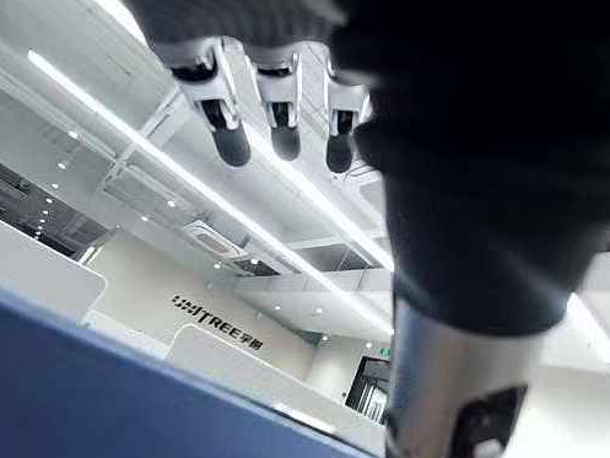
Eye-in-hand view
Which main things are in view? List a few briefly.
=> Robotic fingers, ceiling lights, a wall sign, white partitions, a blue surface
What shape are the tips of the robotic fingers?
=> The fingertips are rounded at their ends.
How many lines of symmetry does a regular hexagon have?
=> A regular hexagon has six lines of symmetry.
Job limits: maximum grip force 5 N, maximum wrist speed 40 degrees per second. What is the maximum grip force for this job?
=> 5 N
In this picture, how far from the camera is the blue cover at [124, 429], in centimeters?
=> approx. 7.4 cm
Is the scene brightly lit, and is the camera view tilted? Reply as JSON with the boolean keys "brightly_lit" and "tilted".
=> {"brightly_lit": true, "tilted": true}
